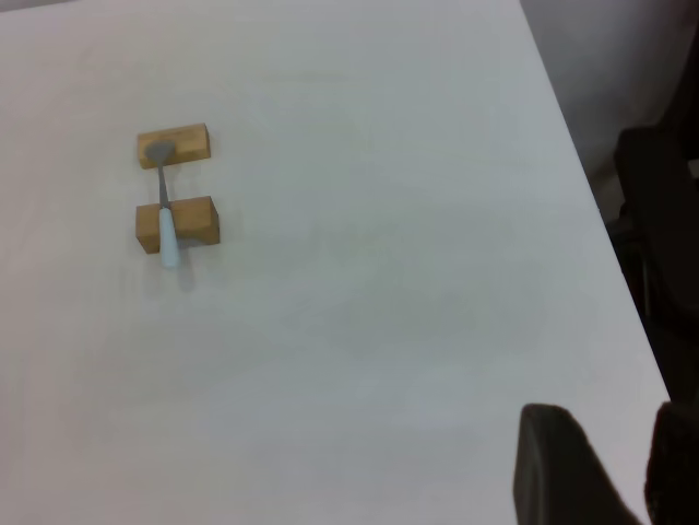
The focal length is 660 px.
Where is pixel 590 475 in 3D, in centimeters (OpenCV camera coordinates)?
(3.5, 3.0, 9.6)

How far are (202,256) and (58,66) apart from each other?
0.915 feet

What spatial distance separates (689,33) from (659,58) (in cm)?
5.1

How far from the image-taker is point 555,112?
2.016 ft

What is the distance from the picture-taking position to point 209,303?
20.81 inches

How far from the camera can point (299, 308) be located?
1.717 ft

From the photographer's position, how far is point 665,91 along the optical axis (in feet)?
3.389

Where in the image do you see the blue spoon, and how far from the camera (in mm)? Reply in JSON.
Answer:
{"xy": [165, 223], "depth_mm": 531}

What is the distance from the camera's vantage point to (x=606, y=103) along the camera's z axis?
1040mm

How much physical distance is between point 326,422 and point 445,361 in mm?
100

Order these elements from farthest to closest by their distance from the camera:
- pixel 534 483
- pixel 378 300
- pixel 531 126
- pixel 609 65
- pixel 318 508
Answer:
pixel 609 65 → pixel 531 126 → pixel 378 300 → pixel 318 508 → pixel 534 483

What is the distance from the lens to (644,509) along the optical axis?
0.442 meters

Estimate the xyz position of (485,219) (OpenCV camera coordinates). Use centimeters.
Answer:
(11.9, -4.1, 55.8)

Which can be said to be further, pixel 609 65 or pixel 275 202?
pixel 609 65

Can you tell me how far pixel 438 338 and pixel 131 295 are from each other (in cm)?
24.6

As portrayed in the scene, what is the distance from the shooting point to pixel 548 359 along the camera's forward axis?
19.49 inches

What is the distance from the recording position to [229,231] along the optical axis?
1.845 feet

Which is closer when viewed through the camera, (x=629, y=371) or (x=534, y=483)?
(x=534, y=483)
